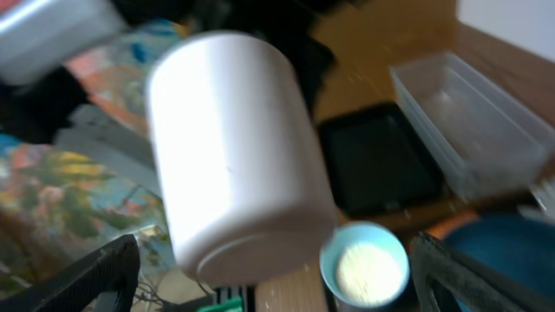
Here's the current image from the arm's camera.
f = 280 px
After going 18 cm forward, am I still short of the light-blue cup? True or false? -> true
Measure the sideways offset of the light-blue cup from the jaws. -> 13.1 cm to the right
